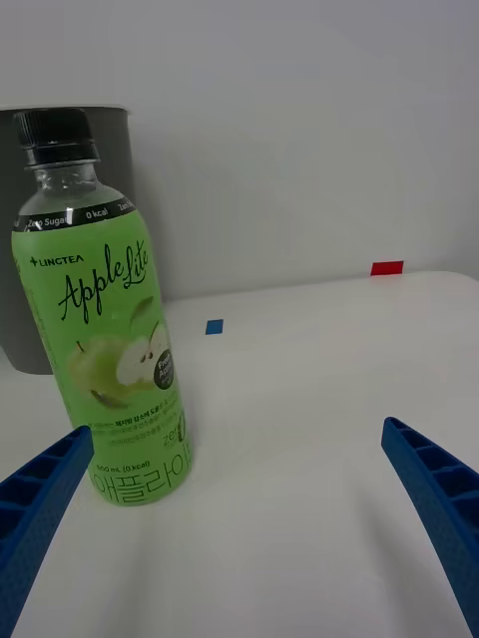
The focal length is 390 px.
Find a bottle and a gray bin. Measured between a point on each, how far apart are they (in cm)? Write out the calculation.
Bottle: pixel (87, 269), depth ≈ 16.8 cm
Gray bin: pixel (19, 335), depth ≈ 36.2 cm
Offset across the image ≈ 14.4 cm
Depth offset = 36.2 − 16.8 = 19.4 cm
Straight-line distance = √(offset across the image² + depth offset²) = √(14.4² + 19.4²) = 24.2 cm
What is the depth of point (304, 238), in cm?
51.9
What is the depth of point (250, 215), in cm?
50.1
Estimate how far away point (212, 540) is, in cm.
20.0
